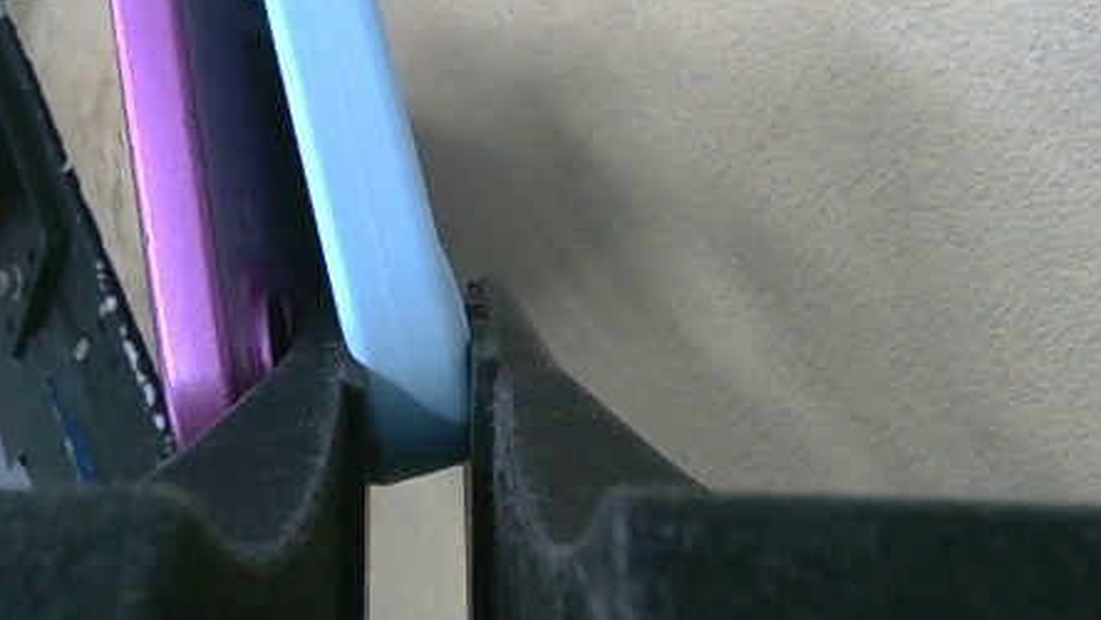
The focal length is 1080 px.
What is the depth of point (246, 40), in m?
0.131
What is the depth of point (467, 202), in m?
0.223
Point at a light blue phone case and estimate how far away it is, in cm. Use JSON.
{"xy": [388, 269], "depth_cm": 11.1}
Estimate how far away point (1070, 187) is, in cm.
13.1
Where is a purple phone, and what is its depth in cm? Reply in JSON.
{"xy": [234, 269], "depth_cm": 11.3}
